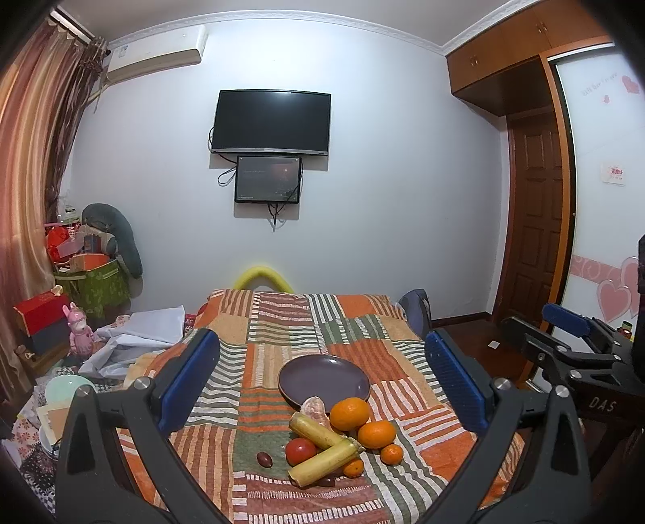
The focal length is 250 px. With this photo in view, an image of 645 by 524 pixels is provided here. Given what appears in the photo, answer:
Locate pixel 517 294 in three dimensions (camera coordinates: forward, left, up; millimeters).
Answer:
(1698, -1723, -304)

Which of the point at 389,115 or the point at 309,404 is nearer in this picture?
the point at 309,404

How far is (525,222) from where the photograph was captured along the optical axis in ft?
5.262

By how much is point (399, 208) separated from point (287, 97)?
3.512 ft

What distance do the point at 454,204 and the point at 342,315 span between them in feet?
4.944

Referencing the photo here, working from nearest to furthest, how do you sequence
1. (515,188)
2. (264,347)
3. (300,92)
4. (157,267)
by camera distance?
(264,347), (300,92), (157,267), (515,188)

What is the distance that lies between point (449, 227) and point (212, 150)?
70.60 inches

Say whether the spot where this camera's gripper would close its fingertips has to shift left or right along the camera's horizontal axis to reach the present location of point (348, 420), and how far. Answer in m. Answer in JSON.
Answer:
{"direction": "right", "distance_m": 0.041}

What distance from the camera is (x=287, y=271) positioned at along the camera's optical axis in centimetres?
161.2

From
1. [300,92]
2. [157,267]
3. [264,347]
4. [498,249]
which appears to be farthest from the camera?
[498,249]

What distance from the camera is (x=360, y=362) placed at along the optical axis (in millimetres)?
576

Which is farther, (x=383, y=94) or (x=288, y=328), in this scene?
(x=383, y=94)

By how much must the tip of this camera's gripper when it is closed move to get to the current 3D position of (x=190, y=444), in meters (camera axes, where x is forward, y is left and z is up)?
(0.145, 0.217, -0.265)

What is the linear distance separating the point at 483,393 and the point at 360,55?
2.055 meters

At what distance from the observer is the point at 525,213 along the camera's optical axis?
5.227ft

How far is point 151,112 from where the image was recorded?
3.876 feet

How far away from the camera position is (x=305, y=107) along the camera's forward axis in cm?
133.8

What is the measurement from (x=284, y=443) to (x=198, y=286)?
142.0 cm

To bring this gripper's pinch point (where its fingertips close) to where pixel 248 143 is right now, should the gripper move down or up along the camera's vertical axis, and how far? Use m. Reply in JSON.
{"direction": "up", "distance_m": 0.732}

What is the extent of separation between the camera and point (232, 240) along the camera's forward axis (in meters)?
1.498

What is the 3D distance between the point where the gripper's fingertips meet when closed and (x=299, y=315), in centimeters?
69.4

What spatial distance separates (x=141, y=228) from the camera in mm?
1337

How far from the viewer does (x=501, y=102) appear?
4.527 ft

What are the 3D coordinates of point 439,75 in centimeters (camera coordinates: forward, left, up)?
(149.9, -98.1, 156.7)

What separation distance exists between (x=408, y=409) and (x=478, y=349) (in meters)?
1.616

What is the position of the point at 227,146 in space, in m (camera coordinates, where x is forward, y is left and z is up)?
(1.301, 0.576, 0.680)

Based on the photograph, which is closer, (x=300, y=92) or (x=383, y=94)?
(x=300, y=92)
